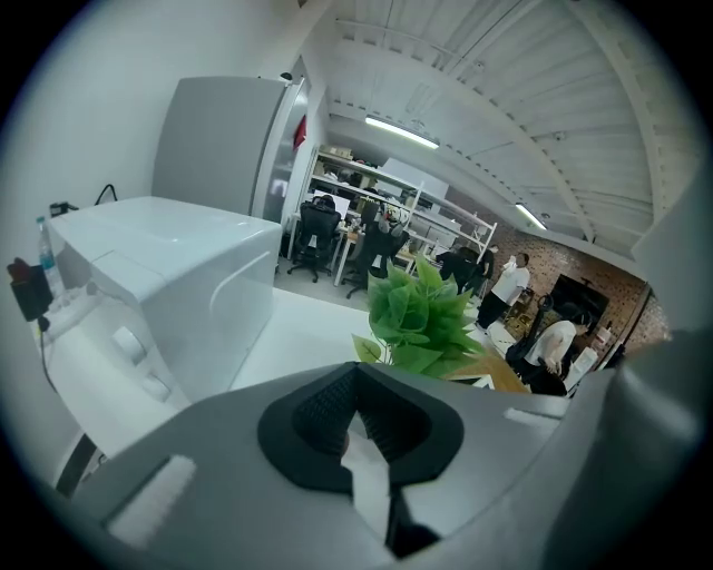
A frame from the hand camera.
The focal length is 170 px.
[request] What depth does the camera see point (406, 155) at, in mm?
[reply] 2863
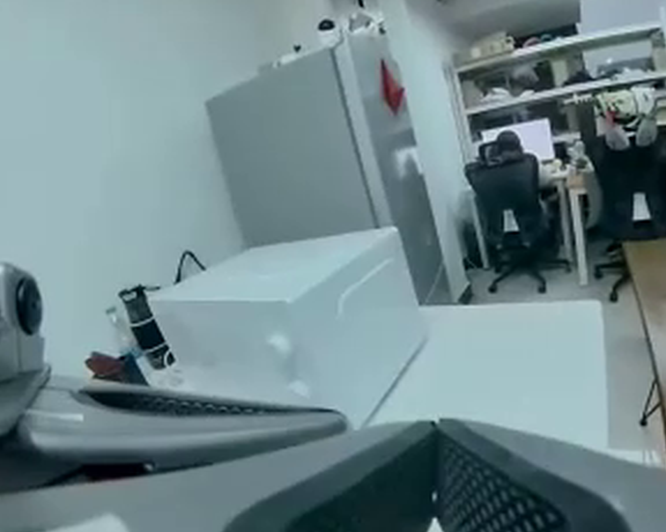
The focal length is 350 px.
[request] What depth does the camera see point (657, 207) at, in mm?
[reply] 1337
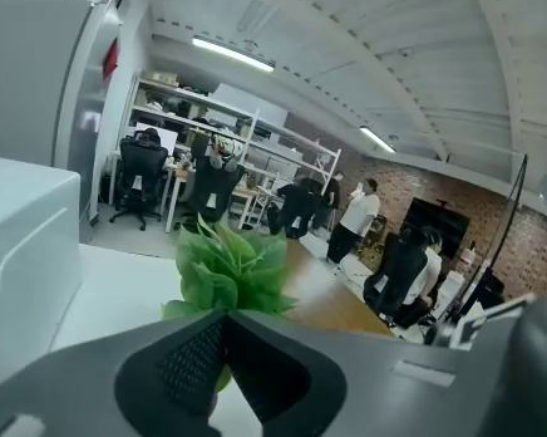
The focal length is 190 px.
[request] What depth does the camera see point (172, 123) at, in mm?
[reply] 2596
